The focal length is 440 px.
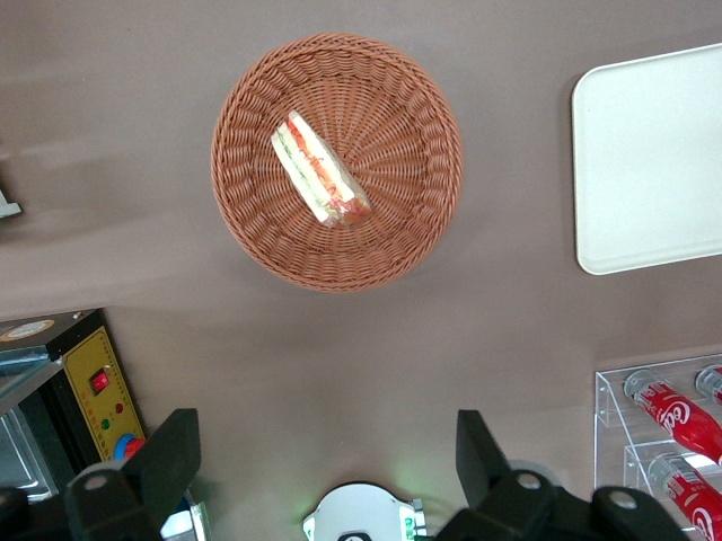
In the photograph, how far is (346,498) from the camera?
0.680m

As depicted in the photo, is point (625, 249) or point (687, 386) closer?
point (625, 249)

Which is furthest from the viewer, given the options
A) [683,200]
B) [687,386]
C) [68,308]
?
[687,386]

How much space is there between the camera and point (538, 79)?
0.529m

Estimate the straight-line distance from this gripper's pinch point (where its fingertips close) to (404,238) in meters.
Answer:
0.416

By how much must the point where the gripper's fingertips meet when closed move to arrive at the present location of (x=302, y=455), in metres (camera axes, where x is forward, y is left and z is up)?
(0.537, 0.086, -0.236)

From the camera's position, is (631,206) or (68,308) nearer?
(631,206)

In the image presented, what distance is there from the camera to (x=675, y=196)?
57.2 centimetres

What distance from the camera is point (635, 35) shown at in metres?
0.514

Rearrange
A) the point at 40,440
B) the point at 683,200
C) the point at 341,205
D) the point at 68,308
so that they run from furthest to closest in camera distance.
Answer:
the point at 68,308 > the point at 683,200 > the point at 40,440 > the point at 341,205

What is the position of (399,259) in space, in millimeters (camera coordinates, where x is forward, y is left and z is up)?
(548, -45, 21)

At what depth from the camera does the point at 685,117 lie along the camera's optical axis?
541mm

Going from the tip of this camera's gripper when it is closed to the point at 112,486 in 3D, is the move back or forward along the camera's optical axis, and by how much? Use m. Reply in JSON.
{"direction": "back", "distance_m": 0.061}

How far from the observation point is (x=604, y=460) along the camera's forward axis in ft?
2.318

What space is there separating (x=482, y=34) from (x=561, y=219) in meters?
0.253

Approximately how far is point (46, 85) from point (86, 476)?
1.956ft

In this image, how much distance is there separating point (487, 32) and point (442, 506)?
0.713m

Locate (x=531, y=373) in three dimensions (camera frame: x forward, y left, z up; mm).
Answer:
(656, -252, -146)

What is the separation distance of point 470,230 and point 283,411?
0.391m

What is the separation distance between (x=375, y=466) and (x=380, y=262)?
35.7cm

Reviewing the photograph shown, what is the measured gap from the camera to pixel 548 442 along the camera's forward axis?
2.283 feet

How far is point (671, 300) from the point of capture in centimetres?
62.1

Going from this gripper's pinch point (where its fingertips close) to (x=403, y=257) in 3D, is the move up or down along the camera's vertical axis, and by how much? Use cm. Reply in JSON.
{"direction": "up", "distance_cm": 7.6}

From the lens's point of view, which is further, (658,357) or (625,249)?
(658,357)

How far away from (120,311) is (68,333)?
83 mm

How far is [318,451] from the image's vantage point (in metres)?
0.698

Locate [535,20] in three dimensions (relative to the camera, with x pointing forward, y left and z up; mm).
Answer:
(509, -200, 299)
